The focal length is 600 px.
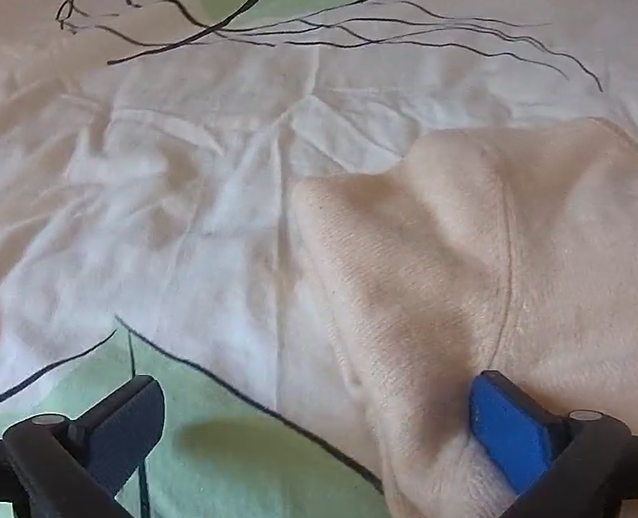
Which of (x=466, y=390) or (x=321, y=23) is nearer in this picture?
(x=466, y=390)

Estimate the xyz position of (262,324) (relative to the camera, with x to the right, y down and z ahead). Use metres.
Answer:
(-0.017, 0.020, 0.179)

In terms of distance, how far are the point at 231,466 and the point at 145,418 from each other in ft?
0.099

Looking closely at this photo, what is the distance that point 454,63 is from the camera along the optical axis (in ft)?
1.041

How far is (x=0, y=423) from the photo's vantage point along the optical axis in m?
0.149

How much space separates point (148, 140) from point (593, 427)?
0.223 m

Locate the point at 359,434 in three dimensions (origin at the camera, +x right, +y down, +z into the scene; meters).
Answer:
(0.011, 0.046, 0.152)

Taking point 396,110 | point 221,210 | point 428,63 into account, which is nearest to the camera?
point 221,210

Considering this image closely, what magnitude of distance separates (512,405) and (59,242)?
0.167m

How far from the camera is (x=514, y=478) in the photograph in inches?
4.47

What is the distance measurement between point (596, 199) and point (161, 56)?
24.2 cm

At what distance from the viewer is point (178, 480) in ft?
0.462

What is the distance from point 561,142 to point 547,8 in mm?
230

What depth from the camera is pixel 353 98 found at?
0.946 feet

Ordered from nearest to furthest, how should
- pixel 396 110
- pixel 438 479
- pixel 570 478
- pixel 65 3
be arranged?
pixel 570 478 → pixel 438 479 → pixel 396 110 → pixel 65 3

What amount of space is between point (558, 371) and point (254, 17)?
29.9 cm

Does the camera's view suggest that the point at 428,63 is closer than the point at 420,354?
No

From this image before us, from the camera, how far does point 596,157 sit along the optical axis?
212 mm

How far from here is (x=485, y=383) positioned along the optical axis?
13.4cm

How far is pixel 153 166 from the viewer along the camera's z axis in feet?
0.801

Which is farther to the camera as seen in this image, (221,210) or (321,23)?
(321,23)

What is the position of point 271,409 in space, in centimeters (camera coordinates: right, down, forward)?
(-1.3, 4.0, 15.7)

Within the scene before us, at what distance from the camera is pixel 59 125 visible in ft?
0.873
